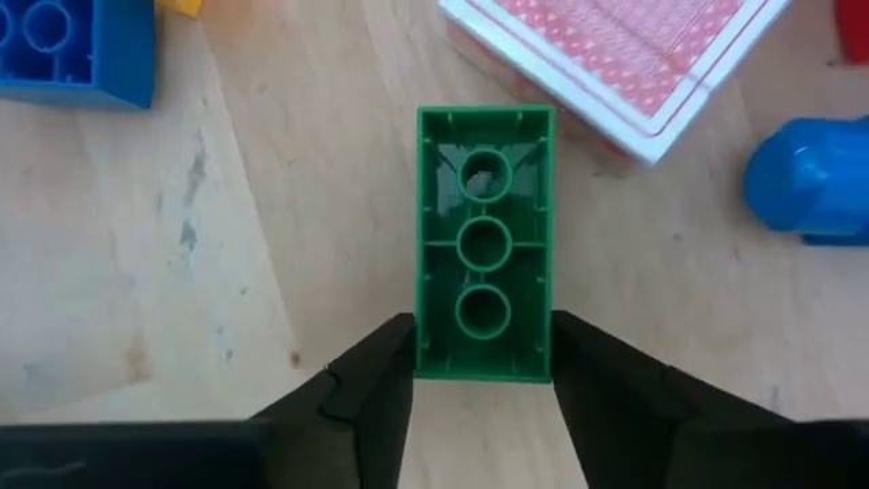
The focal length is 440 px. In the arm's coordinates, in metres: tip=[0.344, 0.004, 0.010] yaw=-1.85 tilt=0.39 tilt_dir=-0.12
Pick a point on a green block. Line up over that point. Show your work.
Green block: at (484, 243)
Going straight down, the gripper lands at: (478, 325)
Error right in the image ≈ 0.001 m
Error up in the image ≈ 0.020 m
Image right, in the arm's axes = (cos(yaw), sin(yaw)) = (cos(-1.85), sin(-1.85)) = (-0.276, -0.961)
Image up, in the arm's axes = (-sin(yaw), cos(yaw)) = (0.961, -0.276)
Move = error right × image right + error up × image up = 0.001 × (-0.276, -0.961) + 0.020 × (0.961, -0.276) = (0.019, -0.006) m
Target = tip + move = (0.344, 0.004) + (0.019, -0.006) = (0.363, -0.002) m
Distance to move = √(0.019² + (-0.006)²) = 0.01992 m
Lined up to begin with (within 0.02 m)? 0.01992 < 0.02, so yes
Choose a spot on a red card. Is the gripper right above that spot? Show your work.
Red card: at (618, 61)
Going straight down, the gripper lands at: (478, 325)
Error right in the image ≈ 0.033 m
Error up in the image ≈ 0.063 m
Image right, in the arm's axes = (cos(yaw), sin(yaw)) = (cos(-1.85), sin(-1.85)) = (-0.276, -0.961)
Image up, in the arm's axes = (-sin(yaw), cos(yaw)) = (0.961, -0.276)
Move = error right × image right + error up × image up = 0.033 × (-0.276, -0.961) + 0.063 × (0.961, -0.276) = (0.051, -0.049) m
Target = tip + move = (0.344, 0.004) + (0.051, -0.049) = (0.395, -0.045) m
Distance to move = √(0.051² + (-0.049)²) = 0.071 m
Lined up (within 0.02 m)? 0.071 ≥ 0.02, so no
